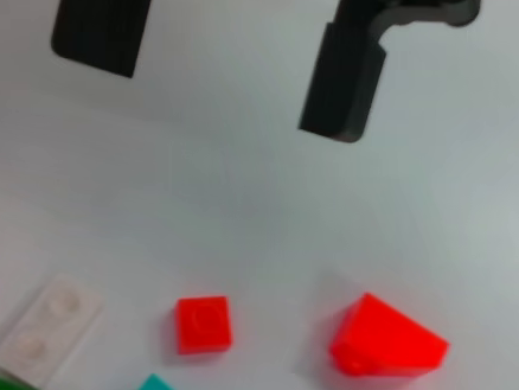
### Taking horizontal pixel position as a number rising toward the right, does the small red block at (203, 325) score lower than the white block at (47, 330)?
No

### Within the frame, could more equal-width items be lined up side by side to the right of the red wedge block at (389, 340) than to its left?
No

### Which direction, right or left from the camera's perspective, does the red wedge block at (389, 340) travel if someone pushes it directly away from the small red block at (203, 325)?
Right

